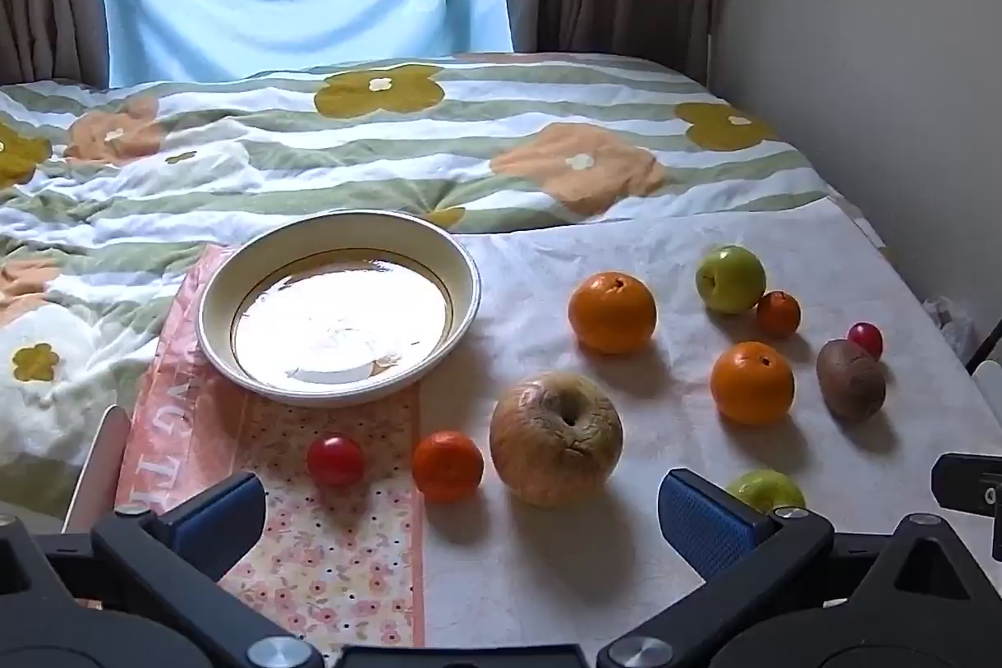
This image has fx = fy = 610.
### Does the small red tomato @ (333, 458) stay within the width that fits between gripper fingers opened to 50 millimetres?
yes

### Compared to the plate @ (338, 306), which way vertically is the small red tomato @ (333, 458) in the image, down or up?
down

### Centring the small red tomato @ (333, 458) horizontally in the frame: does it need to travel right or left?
right

